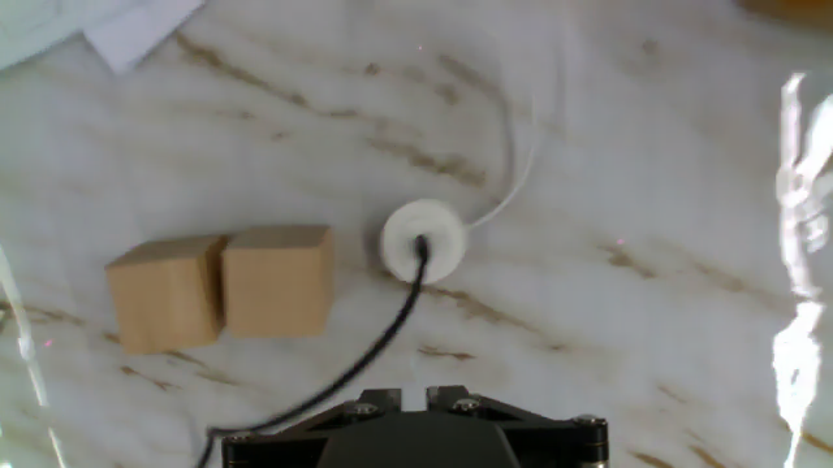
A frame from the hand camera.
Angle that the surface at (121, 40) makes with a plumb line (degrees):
85
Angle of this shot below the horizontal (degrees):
74
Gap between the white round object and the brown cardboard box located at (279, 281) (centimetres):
3
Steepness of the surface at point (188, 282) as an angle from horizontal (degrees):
3
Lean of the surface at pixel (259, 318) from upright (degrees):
89
